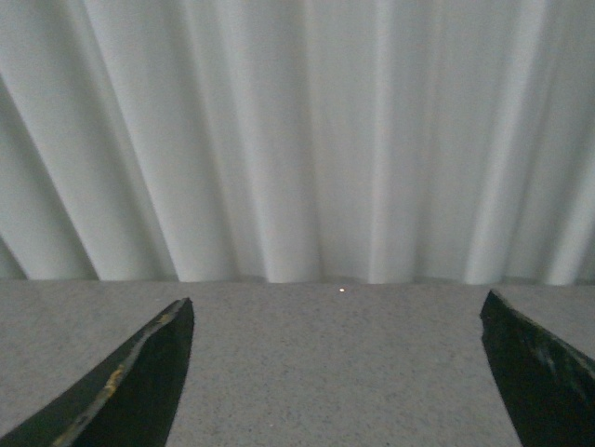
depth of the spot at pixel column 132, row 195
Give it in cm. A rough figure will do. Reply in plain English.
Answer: Its depth is about 59 centimeters.
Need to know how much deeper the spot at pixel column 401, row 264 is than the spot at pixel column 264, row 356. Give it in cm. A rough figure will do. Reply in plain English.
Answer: The spot at pixel column 401, row 264 sits 8 centimeters further back.
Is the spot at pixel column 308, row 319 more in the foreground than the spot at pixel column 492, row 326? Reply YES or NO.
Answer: NO.
